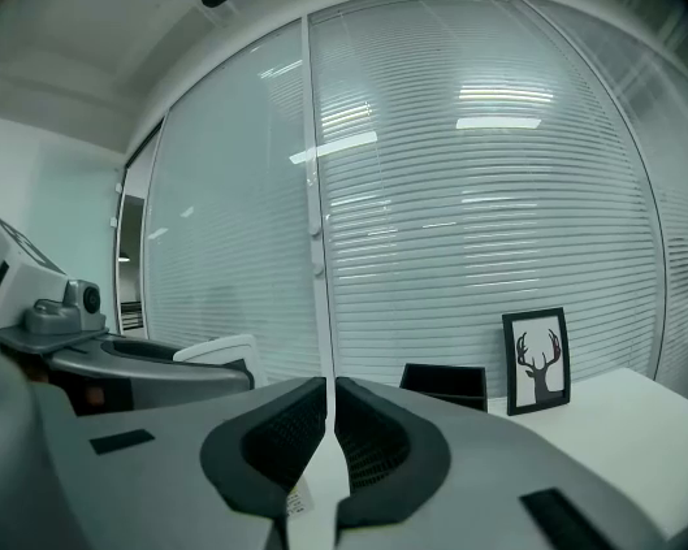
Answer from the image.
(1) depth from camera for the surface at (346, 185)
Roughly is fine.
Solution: Depth: 483 mm.
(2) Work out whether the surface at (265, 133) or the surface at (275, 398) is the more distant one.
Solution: My answer is the surface at (265, 133).
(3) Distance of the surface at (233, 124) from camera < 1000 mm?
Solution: yes
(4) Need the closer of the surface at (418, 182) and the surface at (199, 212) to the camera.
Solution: The surface at (418, 182), I think.
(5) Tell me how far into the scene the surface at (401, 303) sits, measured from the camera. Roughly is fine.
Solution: That's 439 mm.
